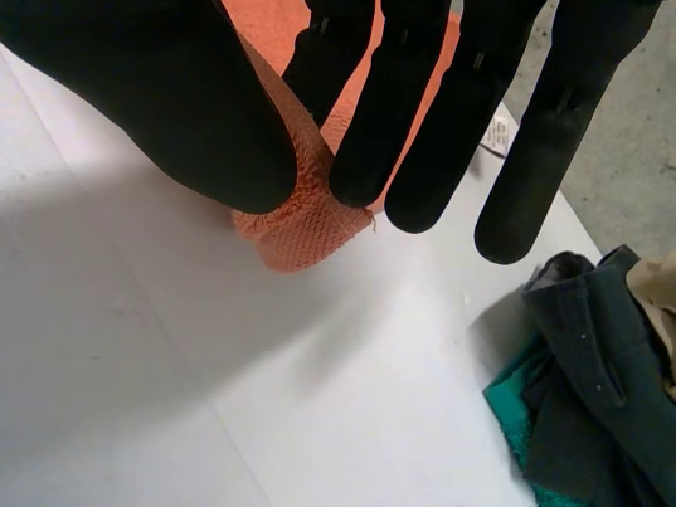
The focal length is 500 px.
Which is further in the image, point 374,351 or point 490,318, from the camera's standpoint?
point 490,318

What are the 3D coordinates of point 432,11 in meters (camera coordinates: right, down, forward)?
(0.023, -0.059, 0.118)

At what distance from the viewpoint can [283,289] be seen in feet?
0.621

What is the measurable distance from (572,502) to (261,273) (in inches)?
6.76

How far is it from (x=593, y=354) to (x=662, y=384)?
0.031 m

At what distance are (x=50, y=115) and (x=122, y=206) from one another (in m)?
0.036

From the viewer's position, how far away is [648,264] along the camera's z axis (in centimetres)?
29.0

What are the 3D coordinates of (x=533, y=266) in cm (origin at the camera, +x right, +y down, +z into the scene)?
(14.6, 0.9, 36.7)

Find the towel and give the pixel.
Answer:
[310,232]

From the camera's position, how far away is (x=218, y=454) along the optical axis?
0.144m

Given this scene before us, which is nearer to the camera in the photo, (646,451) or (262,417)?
(262,417)

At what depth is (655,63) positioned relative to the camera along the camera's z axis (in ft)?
1.569

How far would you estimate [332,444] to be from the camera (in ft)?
0.563

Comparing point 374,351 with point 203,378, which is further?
point 374,351

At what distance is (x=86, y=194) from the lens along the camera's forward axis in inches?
6.01

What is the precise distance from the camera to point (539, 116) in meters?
0.116

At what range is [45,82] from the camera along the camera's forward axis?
0.162m

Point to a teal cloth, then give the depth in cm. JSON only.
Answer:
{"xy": [555, 502], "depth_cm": 22.3}

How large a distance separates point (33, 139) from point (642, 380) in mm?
236
